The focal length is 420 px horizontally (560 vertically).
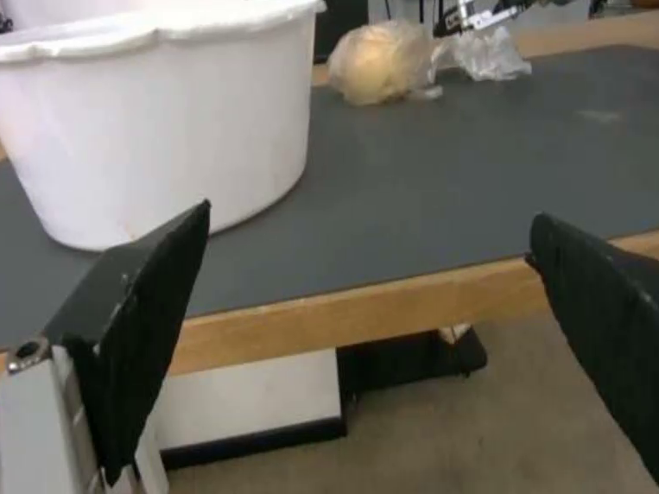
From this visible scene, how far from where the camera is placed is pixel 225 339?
0.217m

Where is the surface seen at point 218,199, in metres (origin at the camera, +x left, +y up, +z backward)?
(0.065, 0.021, -0.249)

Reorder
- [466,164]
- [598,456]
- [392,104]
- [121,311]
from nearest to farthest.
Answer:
[121,311]
[466,164]
[392,104]
[598,456]

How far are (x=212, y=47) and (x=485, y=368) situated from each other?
1.252 meters

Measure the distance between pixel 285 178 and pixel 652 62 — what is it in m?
0.478

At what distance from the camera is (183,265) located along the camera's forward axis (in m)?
0.114

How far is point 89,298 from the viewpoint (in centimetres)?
8.8

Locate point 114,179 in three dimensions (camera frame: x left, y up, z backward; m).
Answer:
(0.116, 0.028, -0.227)

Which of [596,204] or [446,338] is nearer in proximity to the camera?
[596,204]

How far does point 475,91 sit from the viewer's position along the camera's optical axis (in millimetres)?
450

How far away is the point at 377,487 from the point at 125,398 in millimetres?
1047

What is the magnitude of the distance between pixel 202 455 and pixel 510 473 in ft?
2.577

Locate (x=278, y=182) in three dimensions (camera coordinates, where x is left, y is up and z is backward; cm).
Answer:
(3.3, 3.2, -27.5)

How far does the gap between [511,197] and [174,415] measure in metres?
1.039

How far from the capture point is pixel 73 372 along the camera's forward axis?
0.255 ft

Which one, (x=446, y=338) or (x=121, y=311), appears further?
(x=446, y=338)

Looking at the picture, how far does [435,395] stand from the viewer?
1221mm

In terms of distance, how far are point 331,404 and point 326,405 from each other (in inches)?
0.55

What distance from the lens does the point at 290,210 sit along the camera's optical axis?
0.278 m

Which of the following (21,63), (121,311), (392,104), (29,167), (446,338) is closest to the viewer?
(121,311)

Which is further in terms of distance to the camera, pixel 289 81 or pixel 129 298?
pixel 289 81

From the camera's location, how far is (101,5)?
0.756 meters

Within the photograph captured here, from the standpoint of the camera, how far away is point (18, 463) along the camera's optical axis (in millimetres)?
63
